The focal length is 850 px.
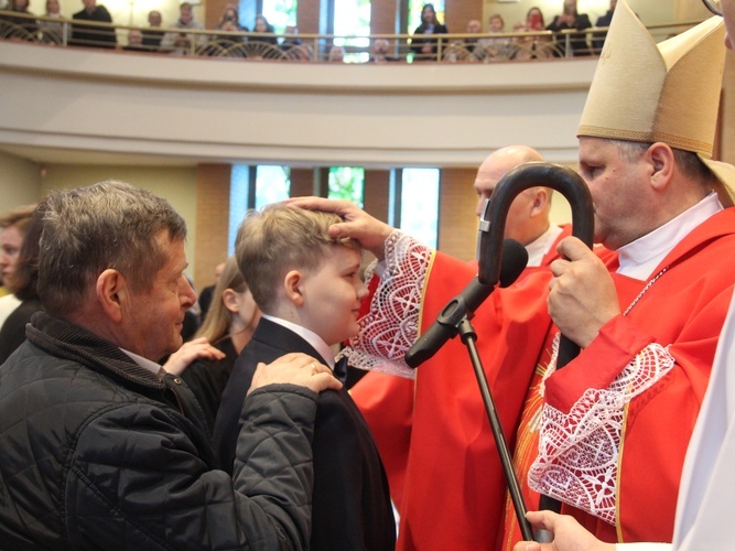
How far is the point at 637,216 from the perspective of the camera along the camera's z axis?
206 cm

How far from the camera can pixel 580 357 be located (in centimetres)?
164

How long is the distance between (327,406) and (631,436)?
607 mm

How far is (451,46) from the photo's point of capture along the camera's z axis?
1313 centimetres

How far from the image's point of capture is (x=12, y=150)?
14.6 meters

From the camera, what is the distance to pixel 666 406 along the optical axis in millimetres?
1569

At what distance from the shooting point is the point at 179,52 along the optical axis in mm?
13811

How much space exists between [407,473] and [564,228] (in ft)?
4.08

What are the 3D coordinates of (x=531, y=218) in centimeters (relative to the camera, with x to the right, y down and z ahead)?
(68, -23, 349)

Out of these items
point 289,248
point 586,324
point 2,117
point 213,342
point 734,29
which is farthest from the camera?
point 2,117

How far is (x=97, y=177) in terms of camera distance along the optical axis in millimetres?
15711

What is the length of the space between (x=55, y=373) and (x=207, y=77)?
12142 millimetres

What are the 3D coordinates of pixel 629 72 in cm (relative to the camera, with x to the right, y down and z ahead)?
(68, -52, 218)

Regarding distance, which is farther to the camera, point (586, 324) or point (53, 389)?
point (586, 324)

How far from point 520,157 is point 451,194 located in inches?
430

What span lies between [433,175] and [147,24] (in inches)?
238

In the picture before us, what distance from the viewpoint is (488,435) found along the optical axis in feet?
7.15

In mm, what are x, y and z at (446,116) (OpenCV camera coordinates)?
(1183, -2373, 12620)

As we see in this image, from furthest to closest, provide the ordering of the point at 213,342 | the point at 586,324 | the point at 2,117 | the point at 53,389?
the point at 2,117 > the point at 213,342 > the point at 586,324 > the point at 53,389

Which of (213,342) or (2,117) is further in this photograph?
(2,117)

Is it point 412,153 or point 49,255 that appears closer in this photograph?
point 49,255

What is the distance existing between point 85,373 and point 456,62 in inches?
461

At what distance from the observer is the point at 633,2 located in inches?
463
